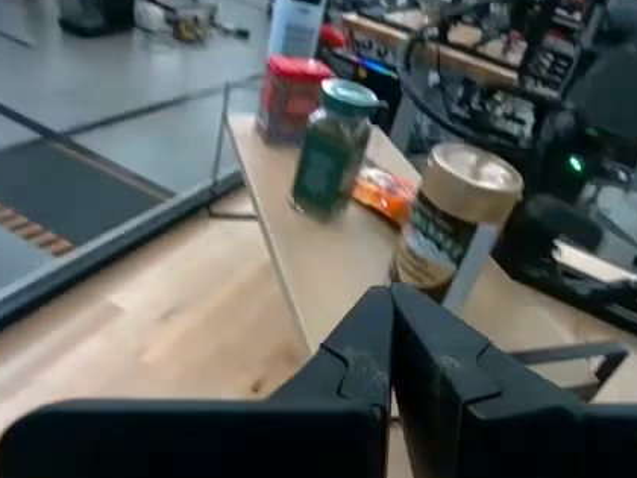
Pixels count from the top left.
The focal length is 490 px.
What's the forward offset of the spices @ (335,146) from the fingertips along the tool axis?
The spices @ (335,146): 0.284 m.
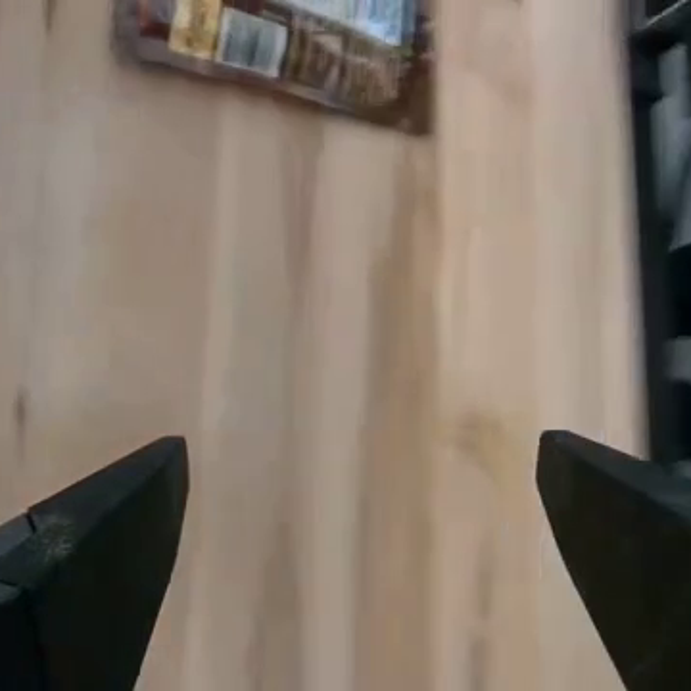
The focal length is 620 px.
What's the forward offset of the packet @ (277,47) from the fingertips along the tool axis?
The packet @ (277,47): 0.157 m.
